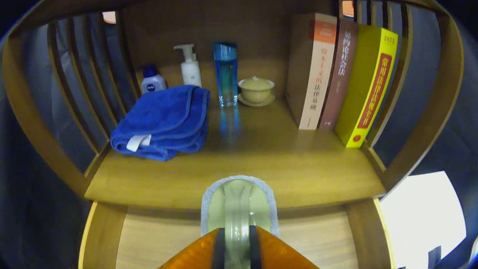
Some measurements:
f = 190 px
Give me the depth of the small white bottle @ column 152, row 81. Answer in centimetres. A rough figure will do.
40 centimetres, roughly.

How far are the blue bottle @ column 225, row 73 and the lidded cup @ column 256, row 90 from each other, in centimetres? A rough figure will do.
Close to 8 centimetres.

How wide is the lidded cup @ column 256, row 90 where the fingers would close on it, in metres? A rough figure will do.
Somewhere near 0.07 metres.

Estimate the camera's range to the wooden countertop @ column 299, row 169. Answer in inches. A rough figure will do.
Somewhere near 12 inches.

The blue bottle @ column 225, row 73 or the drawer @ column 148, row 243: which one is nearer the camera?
Pretty sure it's the drawer.

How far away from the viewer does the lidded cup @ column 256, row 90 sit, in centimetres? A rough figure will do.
The camera is 39 centimetres from the lidded cup @ column 256, row 90.

